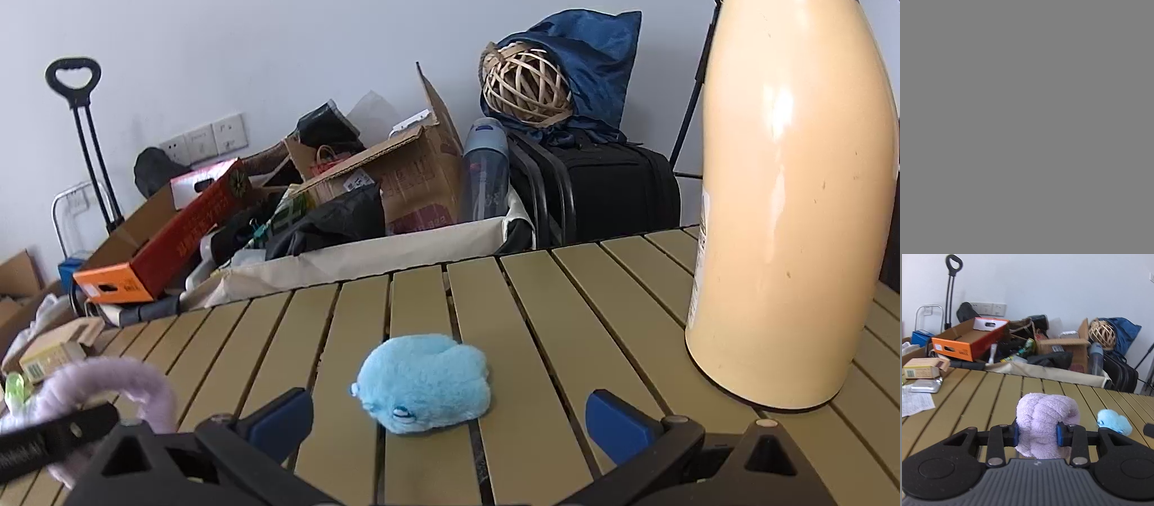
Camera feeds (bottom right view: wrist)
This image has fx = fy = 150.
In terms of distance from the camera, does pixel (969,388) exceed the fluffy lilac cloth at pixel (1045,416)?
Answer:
yes
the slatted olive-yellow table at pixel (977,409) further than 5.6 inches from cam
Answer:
yes
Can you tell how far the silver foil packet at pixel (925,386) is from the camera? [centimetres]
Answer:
31 centimetres
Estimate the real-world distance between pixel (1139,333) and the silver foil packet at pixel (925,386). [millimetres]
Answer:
1382 millimetres
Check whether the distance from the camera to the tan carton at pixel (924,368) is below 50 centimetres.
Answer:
yes
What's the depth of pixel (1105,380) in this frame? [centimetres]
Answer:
52 centimetres
